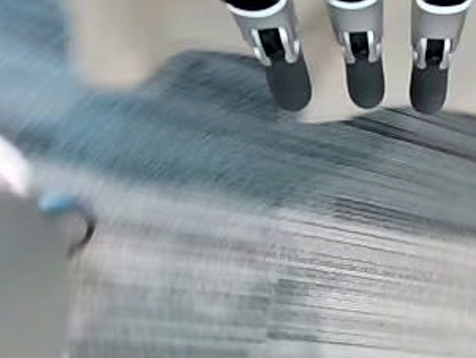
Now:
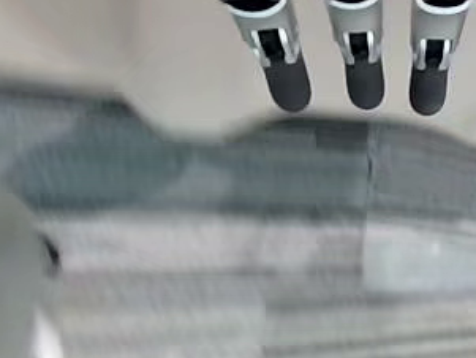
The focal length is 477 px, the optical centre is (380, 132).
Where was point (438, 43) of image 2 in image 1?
on the gripper
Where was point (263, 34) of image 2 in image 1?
on the gripper
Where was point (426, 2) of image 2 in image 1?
on the gripper
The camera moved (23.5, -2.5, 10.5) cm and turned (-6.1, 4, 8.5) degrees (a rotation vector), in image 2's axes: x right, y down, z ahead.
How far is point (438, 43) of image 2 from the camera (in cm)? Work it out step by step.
In image 1: it moves with the camera, so can't triangulate
Depth by eye ≈ 16.4 cm
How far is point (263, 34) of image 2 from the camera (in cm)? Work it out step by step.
In image 1: it moves with the camera, so can't triangulate
Depth by eye ≈ 13.9 cm
